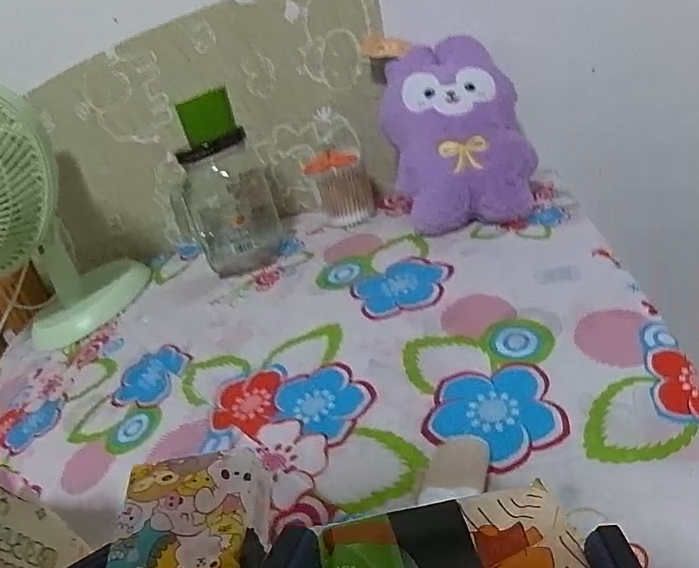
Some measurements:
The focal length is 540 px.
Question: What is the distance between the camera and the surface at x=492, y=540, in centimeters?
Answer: around 10.8 cm

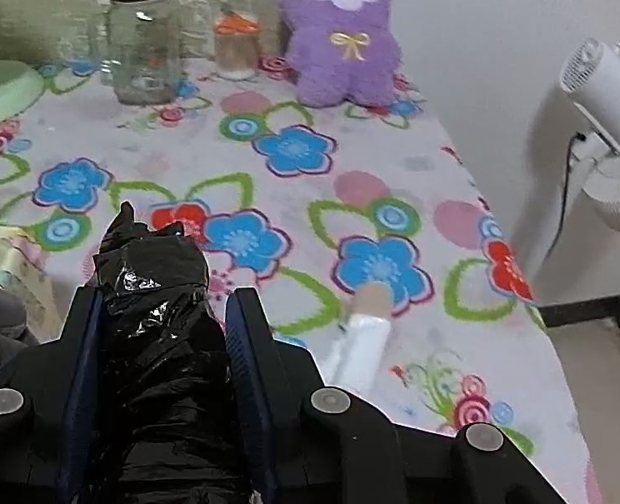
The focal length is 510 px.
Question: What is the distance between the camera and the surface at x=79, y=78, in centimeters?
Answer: around 58.7 cm

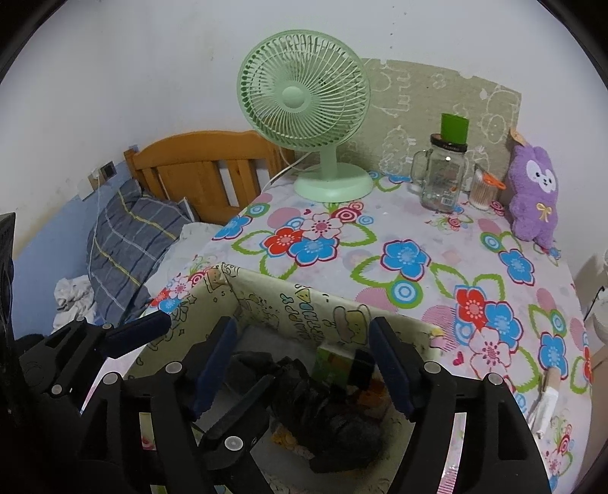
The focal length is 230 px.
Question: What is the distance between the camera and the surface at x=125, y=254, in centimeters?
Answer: around 69.5 cm

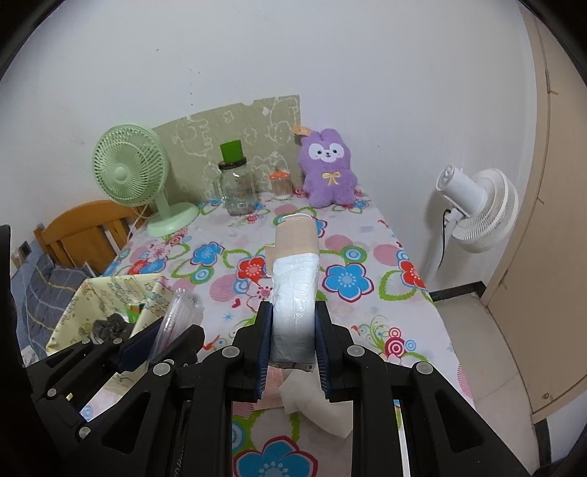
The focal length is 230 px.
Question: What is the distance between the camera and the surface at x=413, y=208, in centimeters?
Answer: around 71.7 cm

